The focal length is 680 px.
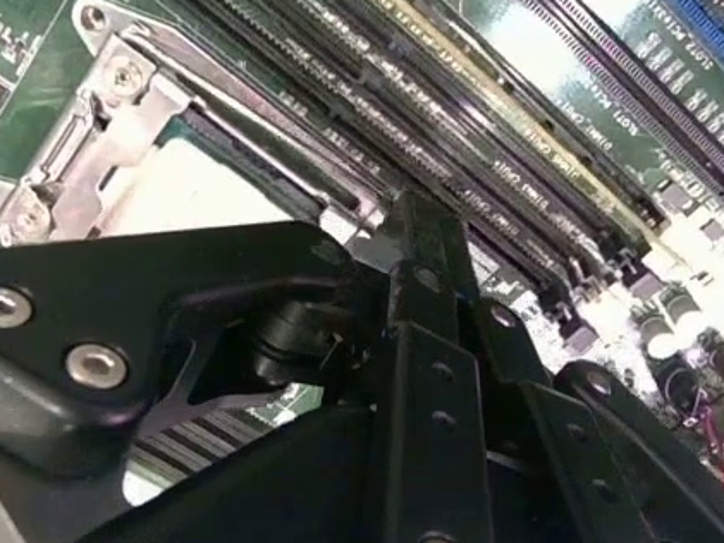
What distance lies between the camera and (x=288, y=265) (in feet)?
0.351

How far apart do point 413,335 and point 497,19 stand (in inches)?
3.39

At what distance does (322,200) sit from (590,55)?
2.76 inches

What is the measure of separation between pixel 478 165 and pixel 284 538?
0.384 ft

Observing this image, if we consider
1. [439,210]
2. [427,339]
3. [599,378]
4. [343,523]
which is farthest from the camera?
[439,210]

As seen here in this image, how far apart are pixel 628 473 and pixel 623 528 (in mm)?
27

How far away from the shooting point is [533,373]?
0.111 metres

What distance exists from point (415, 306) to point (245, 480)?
49mm

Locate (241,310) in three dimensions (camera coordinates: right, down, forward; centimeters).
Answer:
(-1.8, 0.6, 10.0)

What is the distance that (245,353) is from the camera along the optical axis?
10.7 centimetres

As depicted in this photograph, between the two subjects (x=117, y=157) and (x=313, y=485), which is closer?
(x=313, y=485)

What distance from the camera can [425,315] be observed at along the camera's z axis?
0.112 meters

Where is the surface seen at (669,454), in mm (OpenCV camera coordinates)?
(47, 28, 104)

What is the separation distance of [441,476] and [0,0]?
14.5cm

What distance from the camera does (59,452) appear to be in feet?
0.225

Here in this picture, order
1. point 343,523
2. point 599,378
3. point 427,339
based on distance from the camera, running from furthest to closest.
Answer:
point 599,378 > point 427,339 > point 343,523

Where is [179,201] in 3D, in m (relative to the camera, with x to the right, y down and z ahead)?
(-0.045, -0.017, 0.167)

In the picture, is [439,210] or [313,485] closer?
[313,485]

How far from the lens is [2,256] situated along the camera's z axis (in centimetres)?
7.9

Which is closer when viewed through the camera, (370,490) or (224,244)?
(370,490)

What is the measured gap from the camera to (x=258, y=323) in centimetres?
10.6

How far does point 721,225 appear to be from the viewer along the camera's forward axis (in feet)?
0.566

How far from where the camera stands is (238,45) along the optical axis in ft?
0.504
